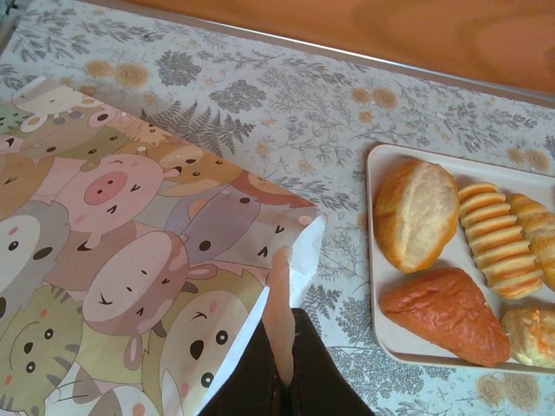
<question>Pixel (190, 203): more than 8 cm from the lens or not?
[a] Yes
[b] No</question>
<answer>a</answer>
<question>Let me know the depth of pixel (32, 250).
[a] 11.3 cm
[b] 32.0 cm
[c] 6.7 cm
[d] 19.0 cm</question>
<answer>d</answer>
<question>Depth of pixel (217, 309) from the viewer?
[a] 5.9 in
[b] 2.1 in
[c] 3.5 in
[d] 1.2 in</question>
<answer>a</answer>
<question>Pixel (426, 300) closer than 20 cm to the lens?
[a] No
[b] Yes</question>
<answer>a</answer>
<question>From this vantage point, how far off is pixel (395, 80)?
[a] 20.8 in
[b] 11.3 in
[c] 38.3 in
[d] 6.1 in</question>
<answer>a</answer>
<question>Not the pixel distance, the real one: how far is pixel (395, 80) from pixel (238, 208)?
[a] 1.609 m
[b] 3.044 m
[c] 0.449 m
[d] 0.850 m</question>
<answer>c</answer>
